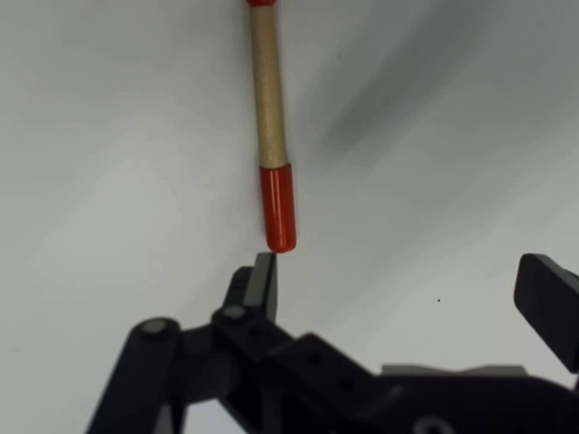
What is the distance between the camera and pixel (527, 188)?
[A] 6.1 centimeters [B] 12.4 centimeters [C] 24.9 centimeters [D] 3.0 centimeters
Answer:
C
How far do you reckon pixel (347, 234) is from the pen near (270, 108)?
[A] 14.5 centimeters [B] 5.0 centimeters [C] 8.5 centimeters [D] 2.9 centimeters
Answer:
C
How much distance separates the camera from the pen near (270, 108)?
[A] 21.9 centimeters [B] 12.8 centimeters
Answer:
A
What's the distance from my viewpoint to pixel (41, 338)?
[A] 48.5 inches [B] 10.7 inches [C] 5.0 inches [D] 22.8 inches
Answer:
B
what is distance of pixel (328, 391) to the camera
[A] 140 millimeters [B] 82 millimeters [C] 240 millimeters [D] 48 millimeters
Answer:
B
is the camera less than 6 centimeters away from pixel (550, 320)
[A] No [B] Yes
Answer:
A
